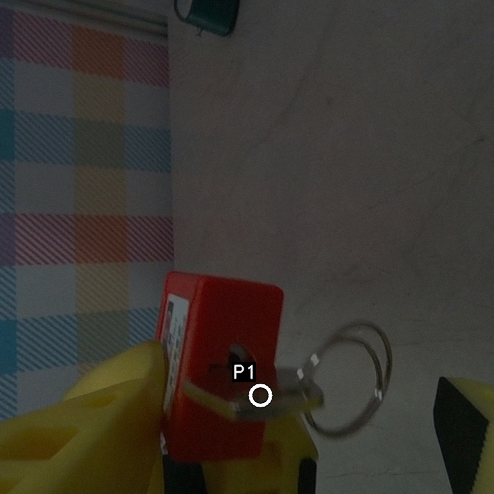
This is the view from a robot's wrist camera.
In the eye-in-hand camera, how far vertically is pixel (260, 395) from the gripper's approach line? 1.5 centimeters up
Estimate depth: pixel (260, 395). approximately 7.4 centimeters
